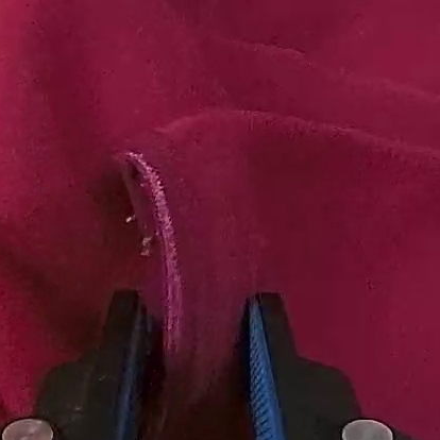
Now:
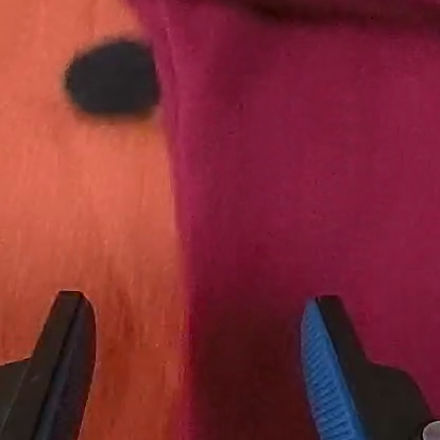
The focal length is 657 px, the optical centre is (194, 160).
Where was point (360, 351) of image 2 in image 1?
on the gripper
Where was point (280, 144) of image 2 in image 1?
out of view
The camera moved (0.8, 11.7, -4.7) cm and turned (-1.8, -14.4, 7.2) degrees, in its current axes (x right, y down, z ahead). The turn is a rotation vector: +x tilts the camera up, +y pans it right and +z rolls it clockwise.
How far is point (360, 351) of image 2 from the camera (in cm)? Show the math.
In image 1: it moves with the camera, so can't triangulate
Depth ~ 9.9 cm
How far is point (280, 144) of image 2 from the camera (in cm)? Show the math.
In image 1: out of view, so can't triangulate
Depth ~ 16.0 cm
